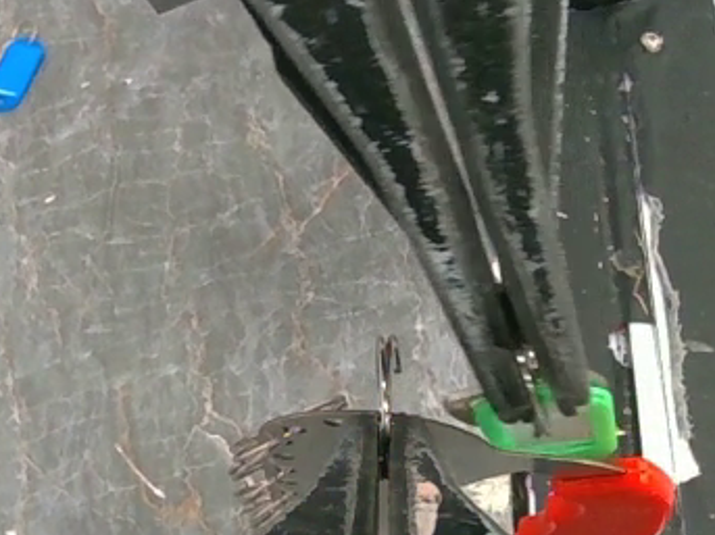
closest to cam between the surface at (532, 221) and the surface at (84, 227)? the surface at (532, 221)
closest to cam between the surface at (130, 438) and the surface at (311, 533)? the surface at (311, 533)
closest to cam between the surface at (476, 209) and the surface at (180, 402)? the surface at (476, 209)
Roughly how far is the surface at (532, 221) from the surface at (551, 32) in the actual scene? 46 mm
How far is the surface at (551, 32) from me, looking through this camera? 140 mm
